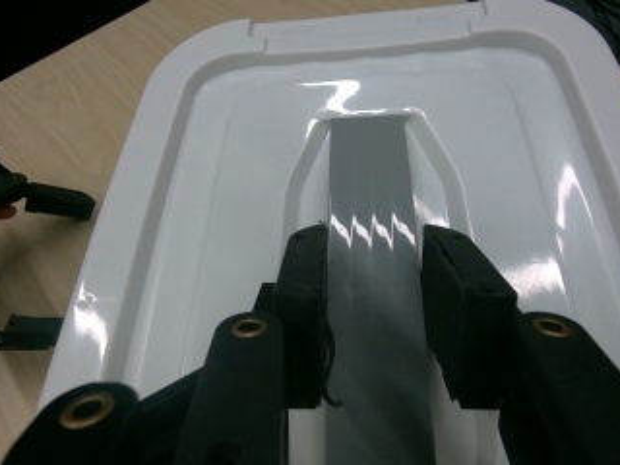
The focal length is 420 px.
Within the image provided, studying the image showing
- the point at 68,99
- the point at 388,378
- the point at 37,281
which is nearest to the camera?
the point at 388,378

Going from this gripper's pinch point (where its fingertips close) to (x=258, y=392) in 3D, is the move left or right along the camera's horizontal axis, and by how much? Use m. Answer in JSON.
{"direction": "left", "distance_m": 0.023}

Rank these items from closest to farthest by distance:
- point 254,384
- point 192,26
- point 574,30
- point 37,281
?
point 254,384, point 574,30, point 37,281, point 192,26

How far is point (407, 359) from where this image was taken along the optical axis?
91mm

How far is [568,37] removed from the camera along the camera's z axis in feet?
0.556

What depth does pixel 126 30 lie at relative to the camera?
45.9 centimetres

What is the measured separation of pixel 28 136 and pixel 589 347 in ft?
1.480

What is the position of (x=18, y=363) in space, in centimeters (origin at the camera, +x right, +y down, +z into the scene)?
(-18.2, 8.2, 27.5)

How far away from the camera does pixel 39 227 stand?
332 millimetres

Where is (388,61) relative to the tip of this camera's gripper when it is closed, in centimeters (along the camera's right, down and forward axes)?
(1.9, -8.4, 7.5)

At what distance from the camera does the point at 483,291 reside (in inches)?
2.85

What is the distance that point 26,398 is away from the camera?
262 mm

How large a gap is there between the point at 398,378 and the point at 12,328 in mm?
234

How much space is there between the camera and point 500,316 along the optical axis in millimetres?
70

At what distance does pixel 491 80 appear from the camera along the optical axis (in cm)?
17.6

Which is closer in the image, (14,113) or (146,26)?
(14,113)

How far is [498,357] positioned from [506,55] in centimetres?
15.6

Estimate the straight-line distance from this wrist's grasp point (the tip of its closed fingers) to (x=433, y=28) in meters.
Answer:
0.129

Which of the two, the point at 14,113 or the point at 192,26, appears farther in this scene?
the point at 192,26

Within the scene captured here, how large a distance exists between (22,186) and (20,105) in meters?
0.175

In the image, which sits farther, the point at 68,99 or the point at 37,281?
the point at 68,99

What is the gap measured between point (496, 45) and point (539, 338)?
161 millimetres

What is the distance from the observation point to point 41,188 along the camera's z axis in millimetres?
296

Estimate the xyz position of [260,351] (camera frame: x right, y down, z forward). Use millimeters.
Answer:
(-7, 18, 64)

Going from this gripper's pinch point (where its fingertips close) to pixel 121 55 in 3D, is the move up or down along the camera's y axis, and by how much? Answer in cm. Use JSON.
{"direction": "up", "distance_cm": 18.5}

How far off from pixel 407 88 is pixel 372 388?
0.133 meters

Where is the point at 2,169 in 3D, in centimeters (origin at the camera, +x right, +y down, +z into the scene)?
(-20.5, -4.2, 29.4)
